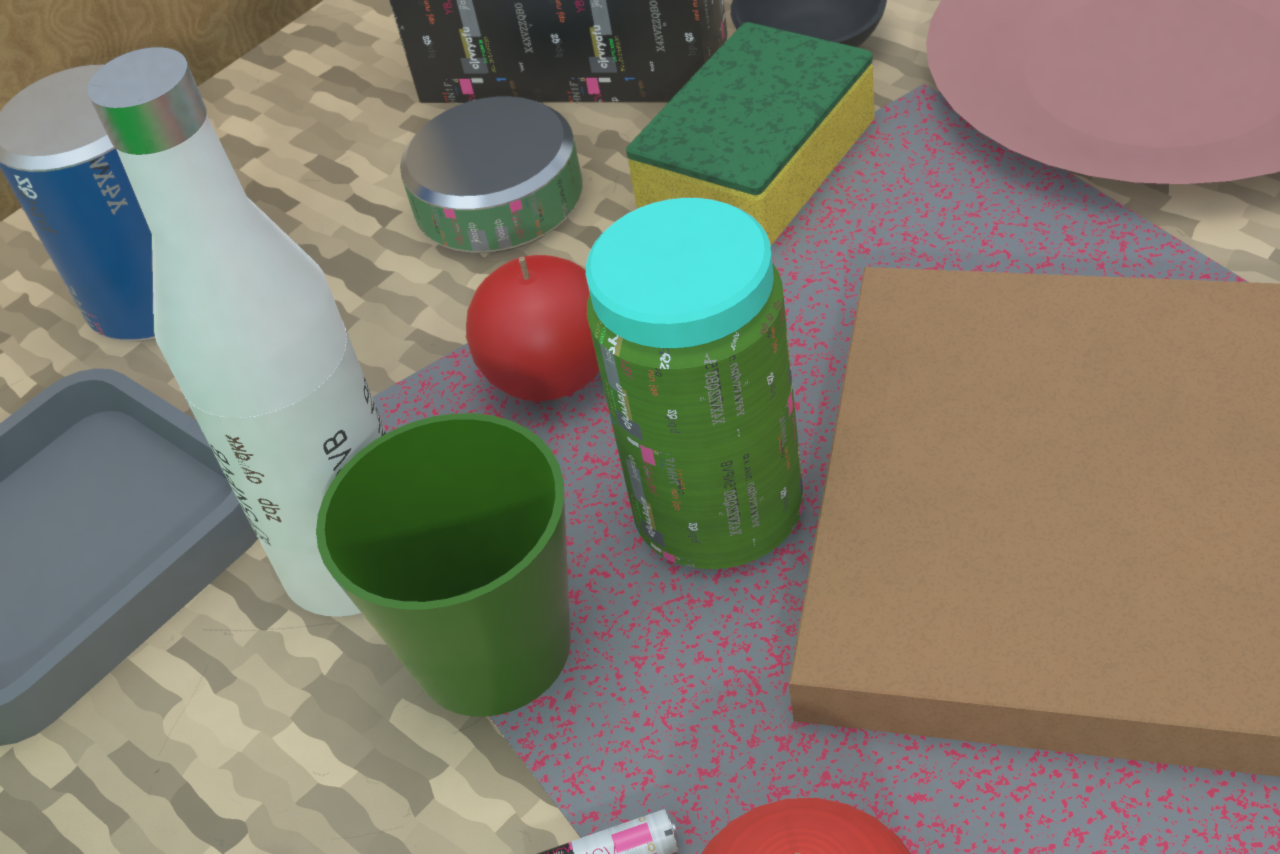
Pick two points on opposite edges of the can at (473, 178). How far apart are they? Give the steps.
Real span: about 8.2 cm
Edges: (407, 193), (577, 156)
Apparent span = sqrt((577 - 407)^2 + (193 - 156)^2) = 174 px
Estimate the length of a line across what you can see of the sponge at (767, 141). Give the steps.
Real span: about 8.1 cm
Edges: (691, 78), (820, 184)
Apparent span = sqrt((820 - 691)^2 + (184 - 78)^2) = 167 px
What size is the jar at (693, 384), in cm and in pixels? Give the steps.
Real span: about 14.1 cm
Edges: (674, 199), (712, 568)
Apparent span = sqrt((712 - 674)^2 + (568 - 199)^2) = 371 px
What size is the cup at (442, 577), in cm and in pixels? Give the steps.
Real span: about 10.6 cm
Edges: (436, 416), (448, 709)
Apparent span = sqrt((448 - 436)^2 + (709 - 416)^2) = 293 px
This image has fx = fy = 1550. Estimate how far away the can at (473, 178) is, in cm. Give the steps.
Distance from the camera = focal length * real span / apparent span = 1550 * 8.2 / 174 = 73.0 cm
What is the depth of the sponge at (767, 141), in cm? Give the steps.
Distance from the camera = focal length * real span / apparent span = 1550 * 8.1 / 167 = 75.2 cm
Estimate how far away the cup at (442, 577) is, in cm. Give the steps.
Distance from the camera = focal length * real span / apparent span = 1550 * 10.6 / 293 = 56.1 cm
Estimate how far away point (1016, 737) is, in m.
0.520
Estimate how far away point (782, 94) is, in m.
0.727
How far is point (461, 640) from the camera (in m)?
0.513
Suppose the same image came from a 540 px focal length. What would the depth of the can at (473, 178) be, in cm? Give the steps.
Distance from the camera = focal length * real span / apparent span = 540 * 8.2 / 174 = 25.4 cm
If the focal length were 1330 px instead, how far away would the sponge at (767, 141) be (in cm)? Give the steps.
Distance from the camera = focal length * real span / apparent span = 1330 * 8.1 / 167 = 64.5 cm
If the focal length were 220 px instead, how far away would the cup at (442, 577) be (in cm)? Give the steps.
Distance from the camera = focal length * real span / apparent span = 220 * 10.6 / 293 = 8.0 cm
